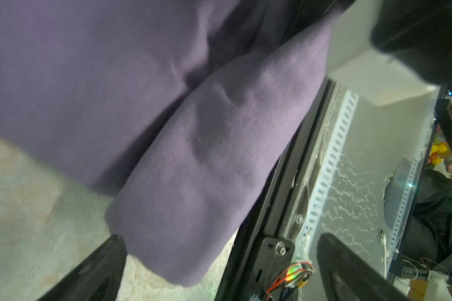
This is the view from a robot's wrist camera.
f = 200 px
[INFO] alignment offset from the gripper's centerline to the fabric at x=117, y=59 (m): left: 0.075, up: 0.066
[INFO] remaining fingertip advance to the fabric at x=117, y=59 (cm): 8.5
